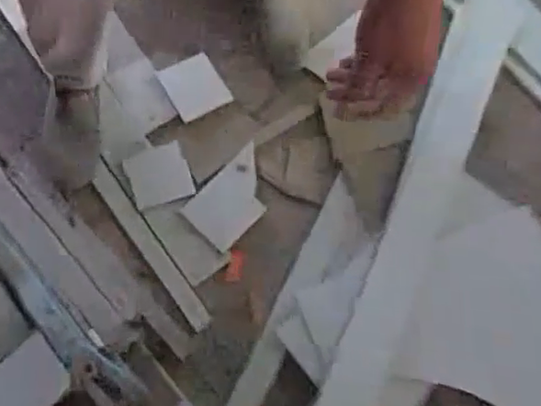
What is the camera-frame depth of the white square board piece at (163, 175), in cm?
101.0
